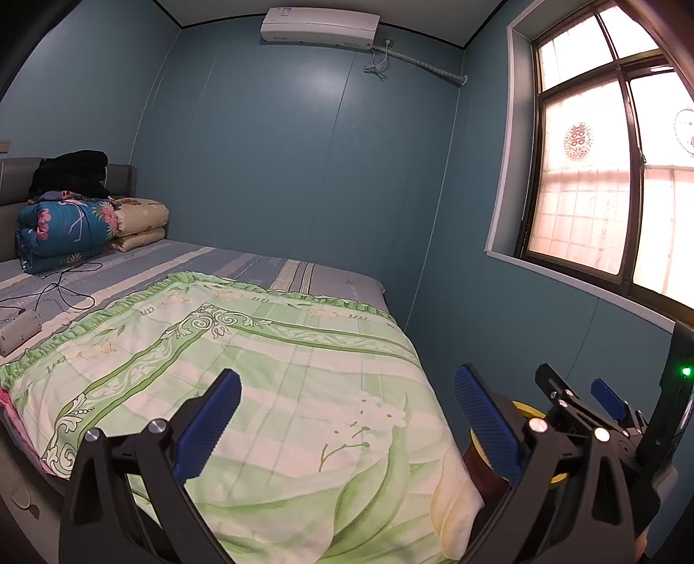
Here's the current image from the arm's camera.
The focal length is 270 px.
[INFO] lens-to-point at (432, 482) distance (m): 0.33
[INFO] distance between the point at (290, 122) and the point at (315, 290) (m): 1.30
[INFO] far object the point at (290, 122) vs the point at (315, 290): point at (290, 122)
[INFO] farthest of the point at (148, 227) and the point at (492, 106): point at (148, 227)
[INFO] the point at (282, 160) distance from viewpoint (m): 1.70
